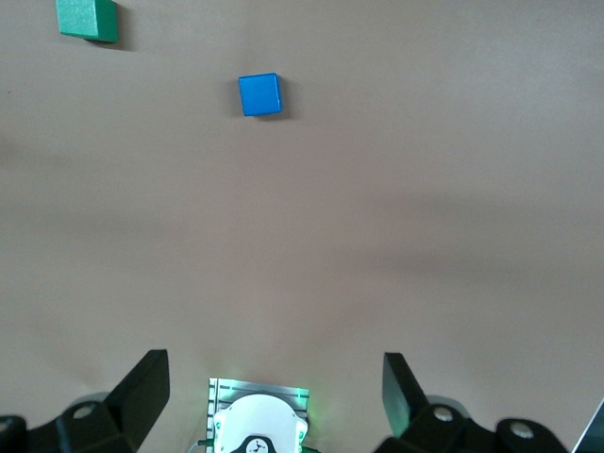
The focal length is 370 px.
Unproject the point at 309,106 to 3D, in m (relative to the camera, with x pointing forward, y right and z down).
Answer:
(0.528, 0.007, -0.176)

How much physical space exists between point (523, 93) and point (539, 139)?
2.90 inches

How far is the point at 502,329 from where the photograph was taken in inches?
25.96

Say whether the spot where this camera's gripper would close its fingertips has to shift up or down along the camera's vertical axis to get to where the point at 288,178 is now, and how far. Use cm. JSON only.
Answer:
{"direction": "up", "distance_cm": 13.6}

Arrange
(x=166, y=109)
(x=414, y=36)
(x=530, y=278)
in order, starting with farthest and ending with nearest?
(x=530, y=278) > (x=166, y=109) > (x=414, y=36)

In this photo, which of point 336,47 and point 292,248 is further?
point 292,248

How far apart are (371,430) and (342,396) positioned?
0.366 ft

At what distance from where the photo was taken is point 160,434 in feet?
2.49

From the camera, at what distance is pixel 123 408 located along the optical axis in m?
0.11

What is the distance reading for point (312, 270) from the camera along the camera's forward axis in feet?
2.04

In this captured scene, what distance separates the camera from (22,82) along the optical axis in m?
0.52

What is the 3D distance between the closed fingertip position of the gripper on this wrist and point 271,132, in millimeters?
429

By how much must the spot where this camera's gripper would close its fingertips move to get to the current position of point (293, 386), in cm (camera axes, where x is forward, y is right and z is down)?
(54.6, -0.9, 25.0)

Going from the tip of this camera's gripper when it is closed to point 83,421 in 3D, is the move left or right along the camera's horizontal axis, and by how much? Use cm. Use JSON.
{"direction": "left", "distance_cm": 5.1}

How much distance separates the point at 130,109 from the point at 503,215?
0.60 m

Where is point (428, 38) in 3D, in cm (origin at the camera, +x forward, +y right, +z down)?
(49.5, 17.0, -25.9)

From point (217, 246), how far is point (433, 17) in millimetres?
463

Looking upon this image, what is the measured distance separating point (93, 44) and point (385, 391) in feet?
1.90

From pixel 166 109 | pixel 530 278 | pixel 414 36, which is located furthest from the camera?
pixel 530 278

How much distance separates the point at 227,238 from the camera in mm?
602

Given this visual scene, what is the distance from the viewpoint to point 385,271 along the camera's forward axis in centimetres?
62.0

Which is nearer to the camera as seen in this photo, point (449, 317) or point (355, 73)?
point (355, 73)

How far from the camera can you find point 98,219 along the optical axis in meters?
0.59

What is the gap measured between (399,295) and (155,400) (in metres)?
0.55

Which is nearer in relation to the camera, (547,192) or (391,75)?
(391,75)

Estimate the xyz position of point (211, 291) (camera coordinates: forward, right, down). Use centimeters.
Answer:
(63.7, -16.1, 11.0)

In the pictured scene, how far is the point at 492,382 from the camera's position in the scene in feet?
2.30
